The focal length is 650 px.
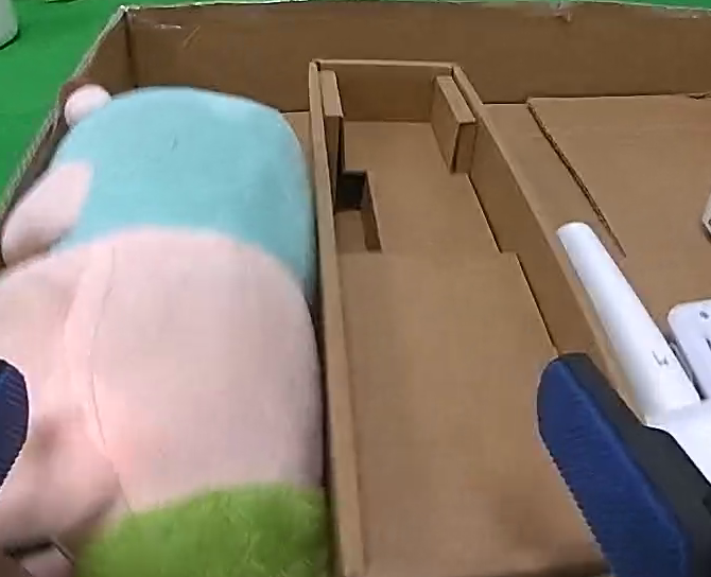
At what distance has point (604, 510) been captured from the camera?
0.091m

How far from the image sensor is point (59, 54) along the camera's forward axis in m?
0.553

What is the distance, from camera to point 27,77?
51.3 cm

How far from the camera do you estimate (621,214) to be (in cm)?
34.0

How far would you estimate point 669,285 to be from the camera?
30.1cm

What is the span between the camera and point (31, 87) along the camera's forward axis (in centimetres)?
50.1
